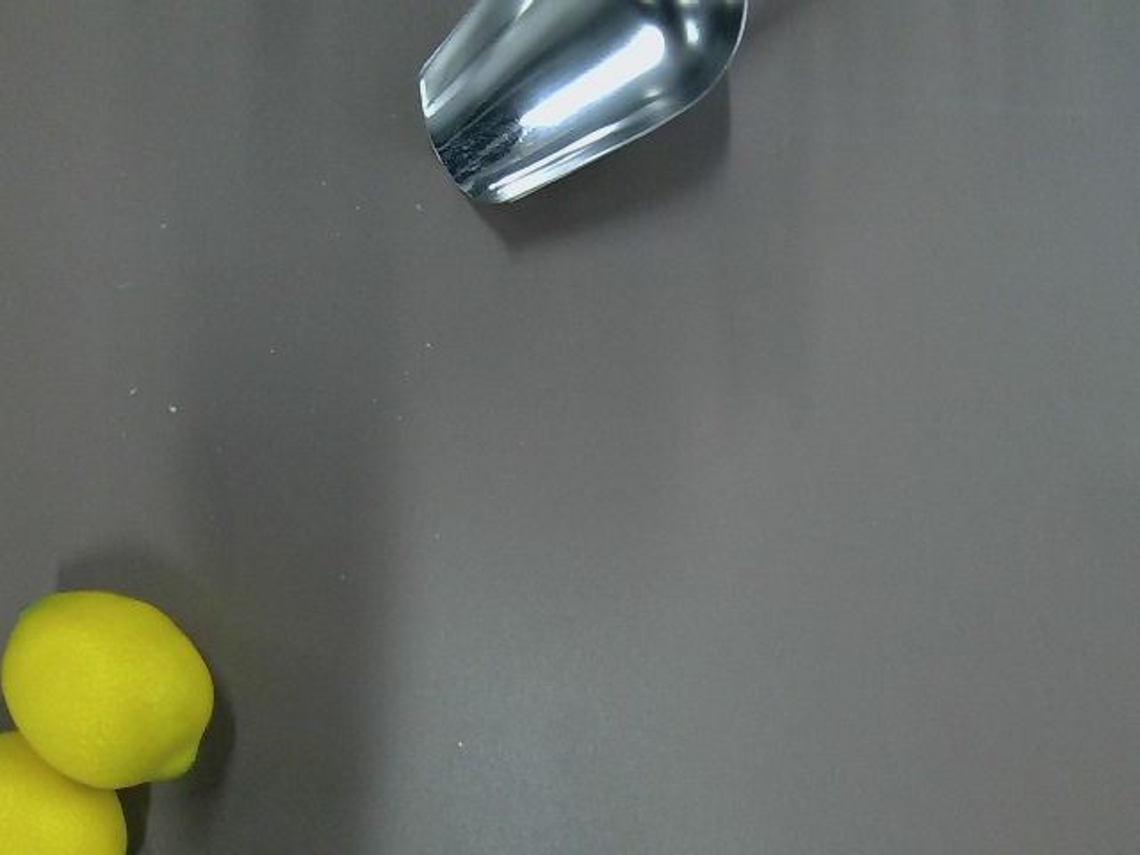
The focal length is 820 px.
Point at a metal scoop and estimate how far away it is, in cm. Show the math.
Location: (537, 88)
Opposite edges: (423, 101), (697, 101)
Span in the image = 697 - 423 = 274 px
Actual span ≈ 11.8 cm
Distance = focal length * actual span / span in the image = 820 * 11.8 / 274 = 35.3 cm
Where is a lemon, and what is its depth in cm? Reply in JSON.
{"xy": [109, 686], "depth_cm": 31.5}
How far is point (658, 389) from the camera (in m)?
0.376
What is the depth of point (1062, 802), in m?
0.376
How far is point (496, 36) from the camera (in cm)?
35.0
